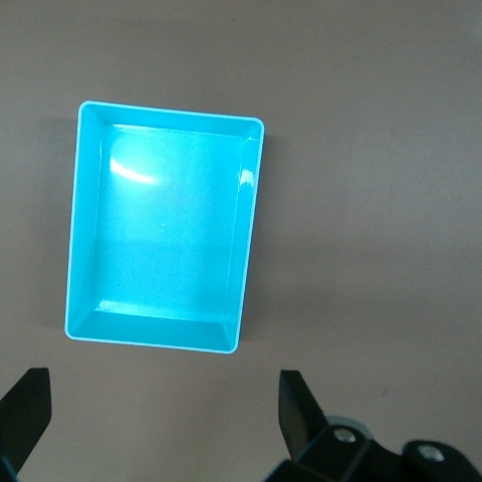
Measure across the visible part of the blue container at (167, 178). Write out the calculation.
Real size: about 32.7 cm
Edges: (148, 344), (172, 111)
Apparent size = sqrt((172 - 148)^2 + (344 - 111)^2) = 234 px
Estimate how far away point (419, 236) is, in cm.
62.7
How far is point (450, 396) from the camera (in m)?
0.663
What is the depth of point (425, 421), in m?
0.668
